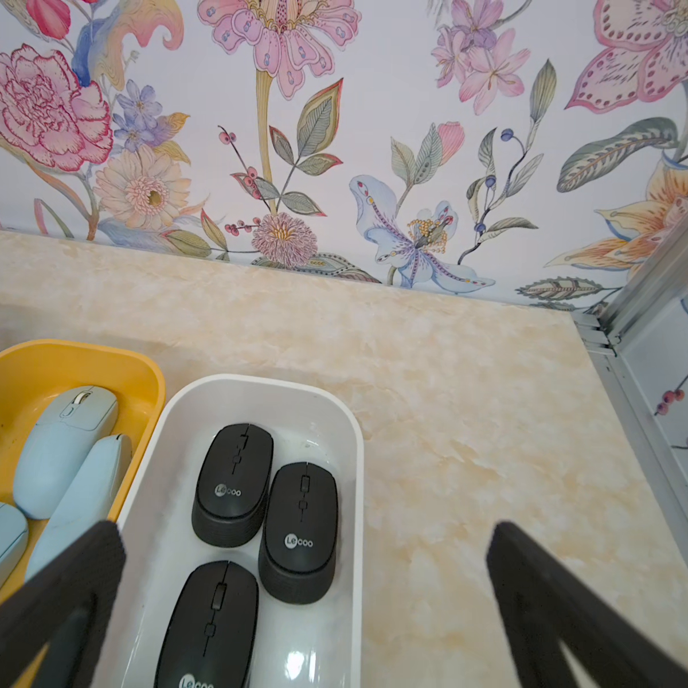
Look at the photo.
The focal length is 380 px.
Please give the horizontal and the vertical move that line up the jaws with the black mice at pixel (212, 622). A rough figure will do.
Answer: left by 2 inches; down by 7 inches
Does the black mouse at pixel (232, 485) lie closer than 4 inches to the tips of the claw? (Y/N)
Answer: N
What's the approach distance from the fingertips to the black mice at pixel (212, 622)? A rough figure will do.
Answer: approximately 3 inches
